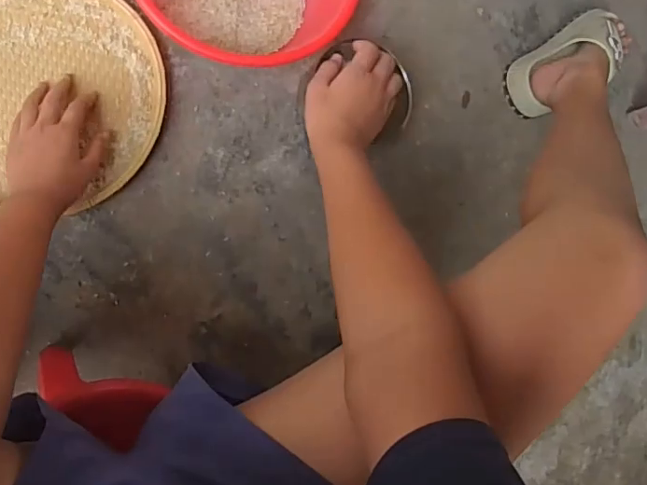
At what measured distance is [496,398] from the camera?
369 millimetres

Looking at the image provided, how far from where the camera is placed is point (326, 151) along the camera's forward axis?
1.712 ft

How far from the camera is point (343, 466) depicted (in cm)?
36.9

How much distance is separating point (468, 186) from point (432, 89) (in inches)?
5.26

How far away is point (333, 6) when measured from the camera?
615mm

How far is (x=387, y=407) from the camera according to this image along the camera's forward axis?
0.338 m

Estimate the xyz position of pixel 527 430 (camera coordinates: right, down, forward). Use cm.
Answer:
(15.3, 13.4, 38.4)

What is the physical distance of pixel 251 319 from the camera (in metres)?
0.655

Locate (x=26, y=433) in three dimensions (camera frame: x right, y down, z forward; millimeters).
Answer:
(-198, 136, 342)

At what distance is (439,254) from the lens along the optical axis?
0.754 metres

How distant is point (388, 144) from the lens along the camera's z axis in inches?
27.89

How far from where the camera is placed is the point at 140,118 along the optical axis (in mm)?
581

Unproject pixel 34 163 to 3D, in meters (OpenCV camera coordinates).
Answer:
(-0.243, -0.067, 0.442)
